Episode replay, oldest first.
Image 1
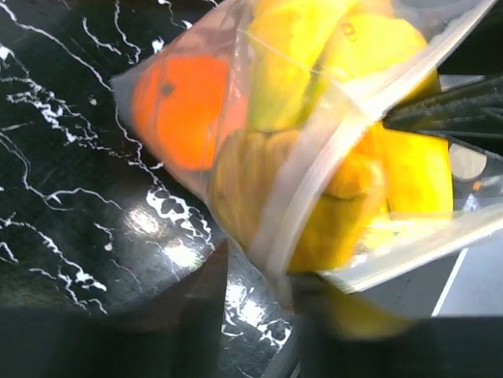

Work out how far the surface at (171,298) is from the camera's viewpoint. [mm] 88
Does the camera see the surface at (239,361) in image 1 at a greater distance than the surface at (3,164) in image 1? Yes
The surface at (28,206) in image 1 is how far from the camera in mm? 301
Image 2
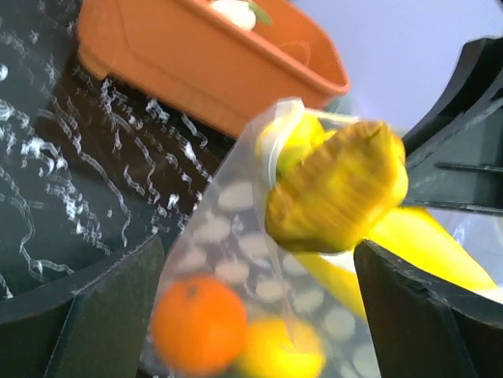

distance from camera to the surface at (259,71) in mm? 492
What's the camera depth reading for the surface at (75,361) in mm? 82
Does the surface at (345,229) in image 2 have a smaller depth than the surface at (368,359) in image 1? No
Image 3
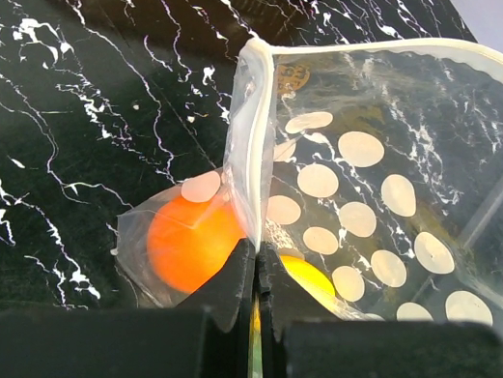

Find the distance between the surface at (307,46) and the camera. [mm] 437
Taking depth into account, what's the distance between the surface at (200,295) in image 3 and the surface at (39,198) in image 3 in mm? 240
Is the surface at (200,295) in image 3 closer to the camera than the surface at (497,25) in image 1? Yes
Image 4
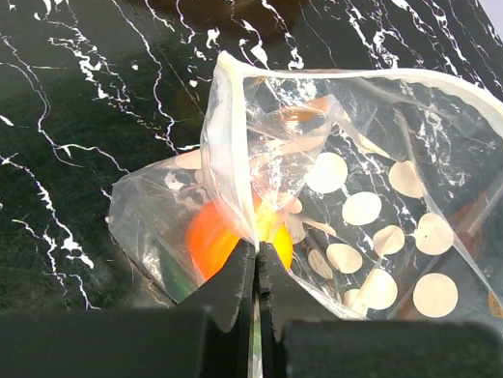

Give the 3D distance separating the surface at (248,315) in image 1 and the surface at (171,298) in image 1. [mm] 298
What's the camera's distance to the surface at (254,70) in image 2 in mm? 492
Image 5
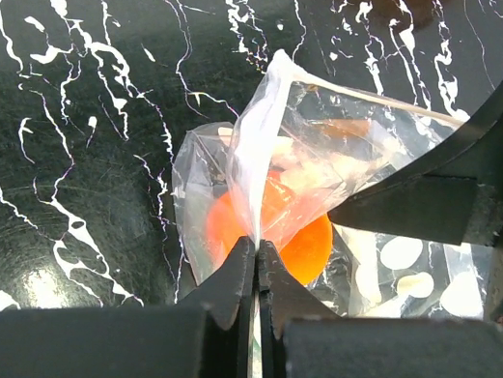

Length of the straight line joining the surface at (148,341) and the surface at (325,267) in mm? 261
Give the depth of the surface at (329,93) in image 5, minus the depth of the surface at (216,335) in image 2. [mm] 41
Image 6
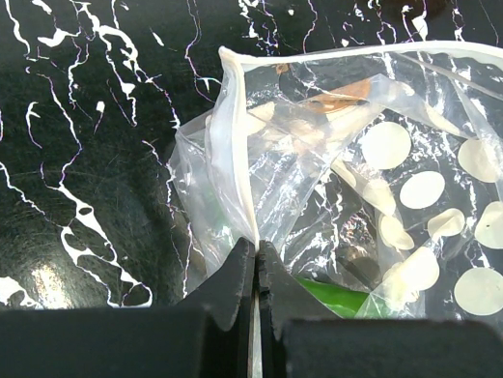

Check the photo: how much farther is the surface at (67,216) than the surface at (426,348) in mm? 196
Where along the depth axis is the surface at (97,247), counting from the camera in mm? 232
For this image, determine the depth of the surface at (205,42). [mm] 263
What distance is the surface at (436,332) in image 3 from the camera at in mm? 34
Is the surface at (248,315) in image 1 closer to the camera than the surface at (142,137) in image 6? No
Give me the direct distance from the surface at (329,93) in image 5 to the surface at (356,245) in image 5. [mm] 121
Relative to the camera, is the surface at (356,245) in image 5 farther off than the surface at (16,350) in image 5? Yes
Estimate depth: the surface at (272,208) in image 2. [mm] 137
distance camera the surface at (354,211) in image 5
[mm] 188
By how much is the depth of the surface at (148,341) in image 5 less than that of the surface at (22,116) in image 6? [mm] 190
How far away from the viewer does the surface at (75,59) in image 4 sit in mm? 292
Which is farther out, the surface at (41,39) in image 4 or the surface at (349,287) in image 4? surface at (41,39) in image 4
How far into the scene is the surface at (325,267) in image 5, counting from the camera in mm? 285
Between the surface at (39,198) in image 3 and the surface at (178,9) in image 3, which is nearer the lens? surface at (39,198) in image 3
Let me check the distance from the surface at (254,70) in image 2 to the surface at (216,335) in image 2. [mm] 348
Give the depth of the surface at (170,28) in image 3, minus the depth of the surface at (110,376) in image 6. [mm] 337
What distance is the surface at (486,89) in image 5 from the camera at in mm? 354
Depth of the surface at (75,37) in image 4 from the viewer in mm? 296
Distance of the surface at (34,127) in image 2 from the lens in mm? 404
